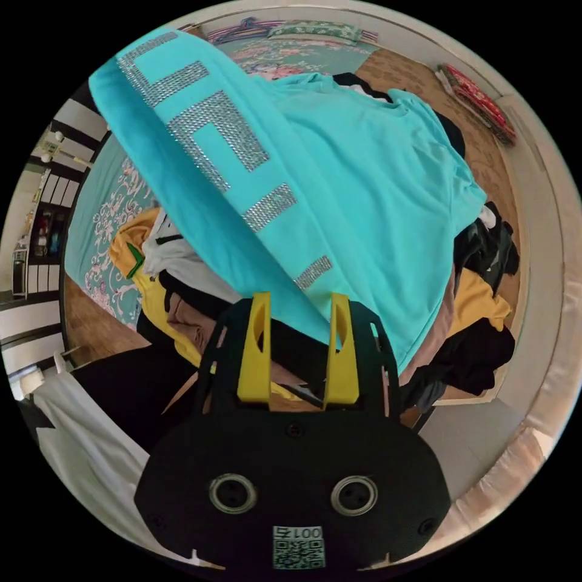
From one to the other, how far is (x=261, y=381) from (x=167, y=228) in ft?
1.169

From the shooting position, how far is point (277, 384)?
0.375 m

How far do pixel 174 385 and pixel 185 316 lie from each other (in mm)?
198

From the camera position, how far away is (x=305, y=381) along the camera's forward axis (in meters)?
0.330

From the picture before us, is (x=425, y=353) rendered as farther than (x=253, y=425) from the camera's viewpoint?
Yes

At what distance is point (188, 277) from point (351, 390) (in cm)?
31.8

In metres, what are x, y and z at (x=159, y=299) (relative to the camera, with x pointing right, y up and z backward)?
(-0.339, -0.005, -0.367)

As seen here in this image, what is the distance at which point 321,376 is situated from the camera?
32.4 cm

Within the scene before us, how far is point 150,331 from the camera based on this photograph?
0.413 metres

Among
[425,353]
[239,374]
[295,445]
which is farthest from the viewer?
[425,353]

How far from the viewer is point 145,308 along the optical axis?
1.274 feet

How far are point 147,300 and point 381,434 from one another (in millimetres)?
548

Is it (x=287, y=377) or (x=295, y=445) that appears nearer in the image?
(x=295, y=445)

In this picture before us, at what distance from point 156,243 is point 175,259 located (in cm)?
6.8

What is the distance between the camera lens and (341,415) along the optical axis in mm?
48

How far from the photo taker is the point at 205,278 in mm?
281

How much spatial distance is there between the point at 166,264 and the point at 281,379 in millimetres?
333

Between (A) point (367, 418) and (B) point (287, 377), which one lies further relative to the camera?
(B) point (287, 377)

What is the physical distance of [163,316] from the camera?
373 mm

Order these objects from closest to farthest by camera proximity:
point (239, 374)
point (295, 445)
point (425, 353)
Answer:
point (295, 445) → point (239, 374) → point (425, 353)

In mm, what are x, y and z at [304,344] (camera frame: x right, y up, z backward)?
(27, -89, -311)

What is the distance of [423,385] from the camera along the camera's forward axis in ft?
1.145

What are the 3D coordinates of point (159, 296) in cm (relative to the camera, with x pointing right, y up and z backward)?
(-33.8, 0.3, -36.6)
